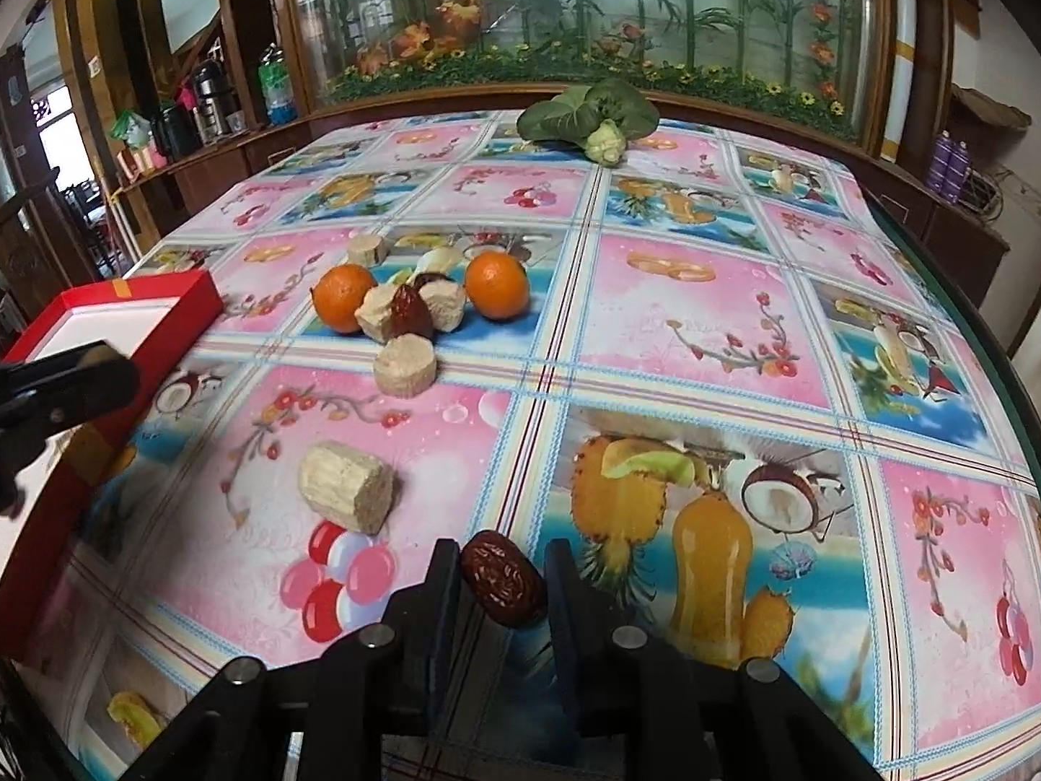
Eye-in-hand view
Under the rule 'ignore the leafy green vegetable at pixel (591,120) unless it is the farther of it and the wrinkled red date at pixel (505,579) from the lens', is the leafy green vegetable at pixel (591,120) ignored? -> no
To move the box at pixel (143,315) farther from the frame's centre, would a right or left pan of the camera help? -> right
Compared with the leafy green vegetable at pixel (591,120), does the wrinkled red date at pixel (505,579) have more room between it and the photo's top edge? -> yes
